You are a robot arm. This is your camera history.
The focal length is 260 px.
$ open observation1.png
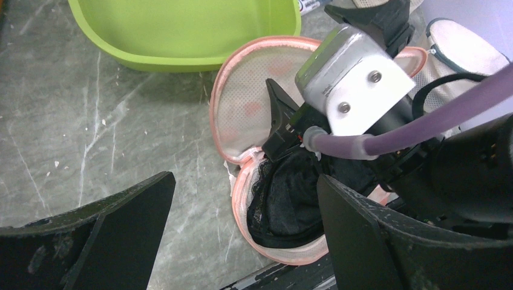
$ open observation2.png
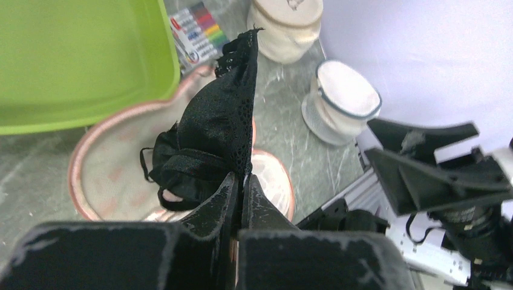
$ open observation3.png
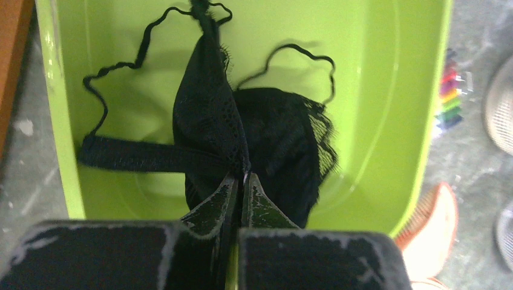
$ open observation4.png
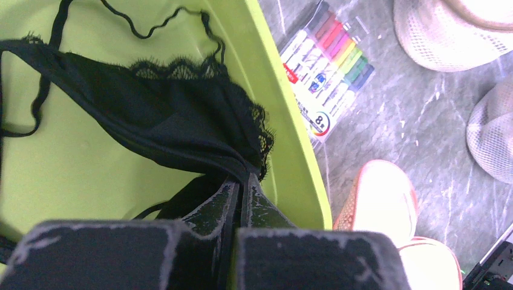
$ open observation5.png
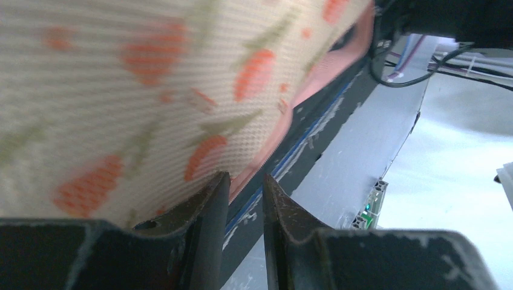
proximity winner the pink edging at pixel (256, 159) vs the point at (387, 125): pink edging at pixel (256, 159)
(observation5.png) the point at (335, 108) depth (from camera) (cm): 27
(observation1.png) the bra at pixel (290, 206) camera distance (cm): 37
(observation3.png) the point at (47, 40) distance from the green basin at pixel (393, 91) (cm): 27
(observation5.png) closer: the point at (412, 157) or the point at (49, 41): point at (49, 41)
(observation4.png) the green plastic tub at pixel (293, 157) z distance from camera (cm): 20
